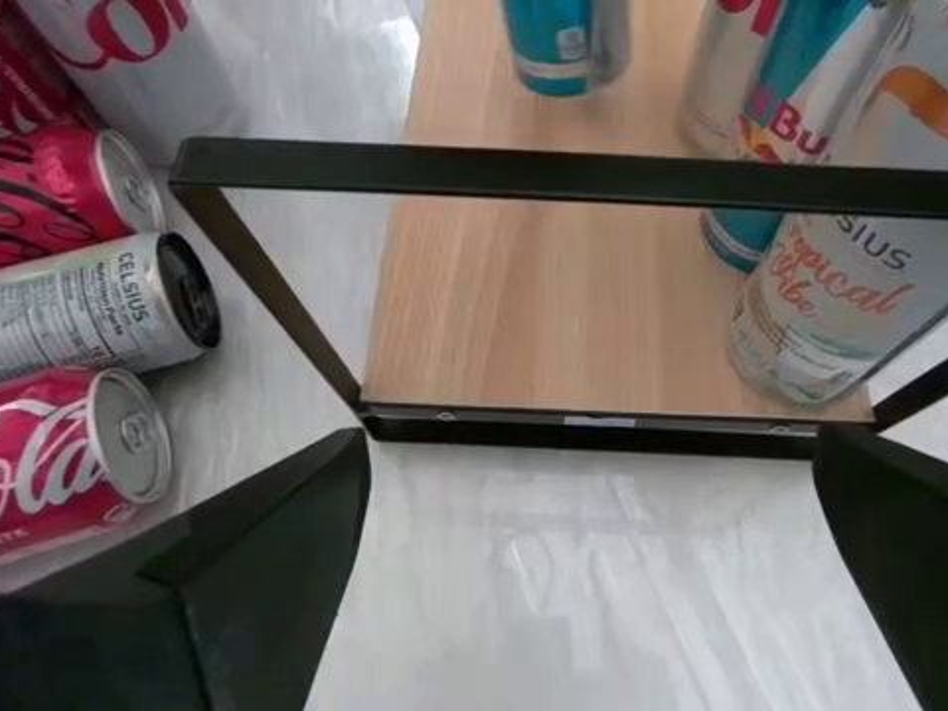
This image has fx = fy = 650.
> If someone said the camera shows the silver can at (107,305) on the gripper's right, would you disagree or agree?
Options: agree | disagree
disagree
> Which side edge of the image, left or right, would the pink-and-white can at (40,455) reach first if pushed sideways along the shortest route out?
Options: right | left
left
